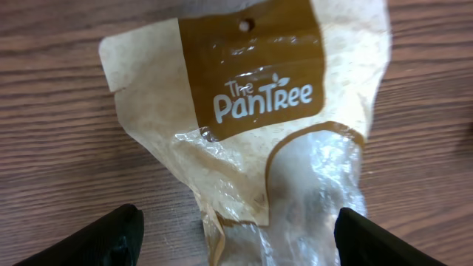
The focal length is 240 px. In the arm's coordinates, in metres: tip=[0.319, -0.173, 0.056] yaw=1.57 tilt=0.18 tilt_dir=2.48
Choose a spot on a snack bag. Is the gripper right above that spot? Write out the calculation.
Snack bag: pixel (259, 140)
Spot straight below the gripper: (229, 182)
Gap right in the picture: about 0.016 m
Gap up in the picture: about 0.021 m
Picture right, in the arm's axes = (cos(yaw), sin(yaw)) = (cos(1.57), sin(1.57)) = (0.001, 1.000)
Picture up, in the arm's axes = (-sin(yaw), cos(yaw)) = (-1.000, 0.001)
Move = gap right * picture right + gap up * picture up = 0.016 * (0.001, 1.000) + 0.021 * (-1.000, 0.001) = (-0.021, 0.016) m
Target = tip + move = (0.319, -0.173) + (-0.021, 0.016) = (0.298, -0.157) m
Distance to move = sqrt((-0.021)^2 + 0.016^2) = 0.026 m
Lined up (within 0.02 m)? 0.026 >= 0.02, so no
